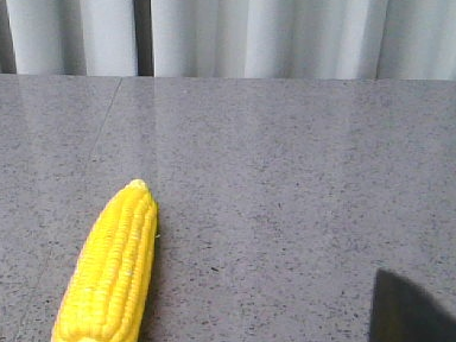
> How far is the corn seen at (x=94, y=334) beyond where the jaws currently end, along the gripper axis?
Close to 16.8 cm.
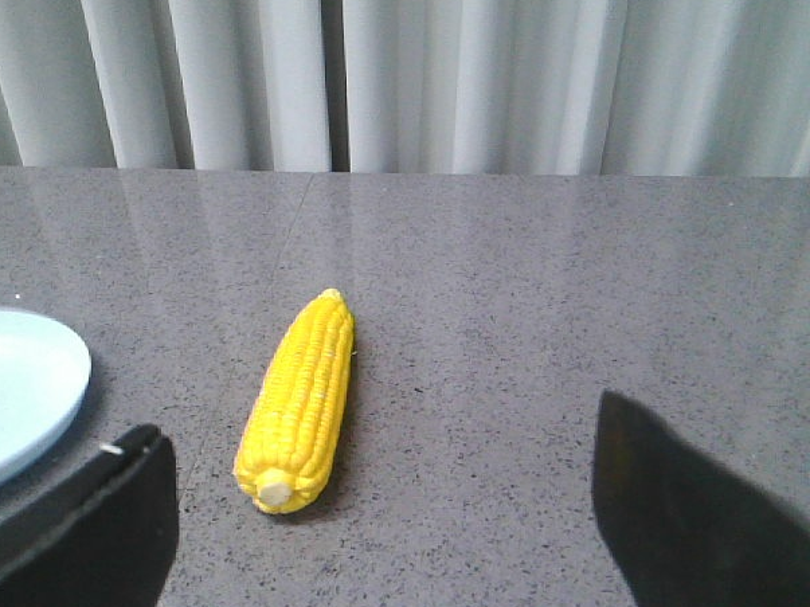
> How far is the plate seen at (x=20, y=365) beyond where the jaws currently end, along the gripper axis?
Close to 29.4 cm.
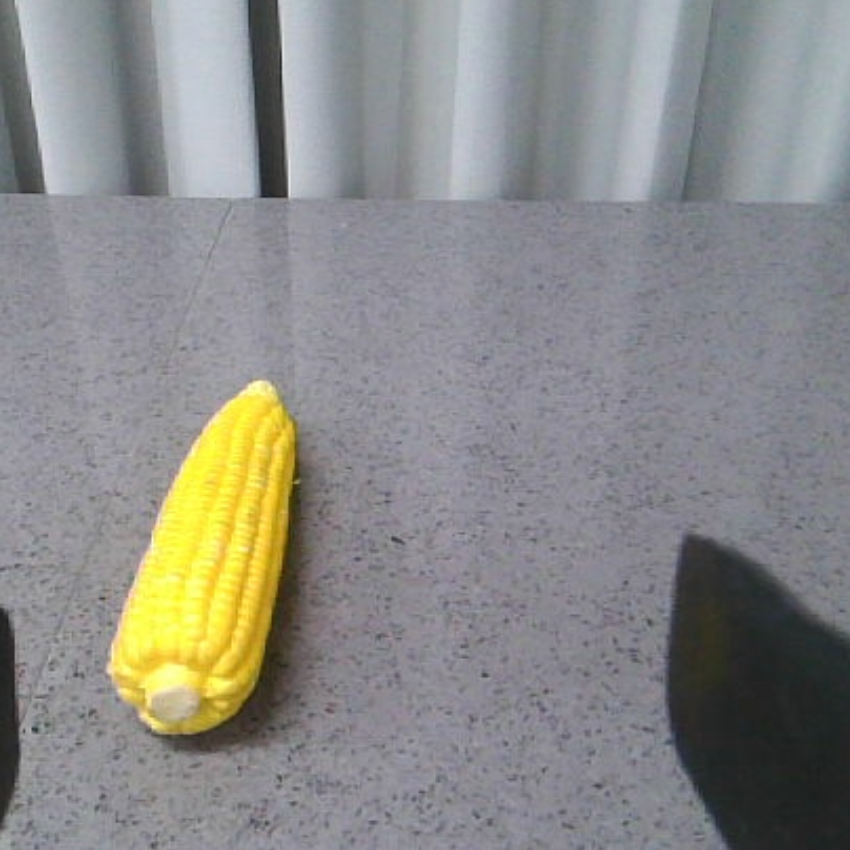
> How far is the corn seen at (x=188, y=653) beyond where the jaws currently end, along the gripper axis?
Close to 16.7 cm.
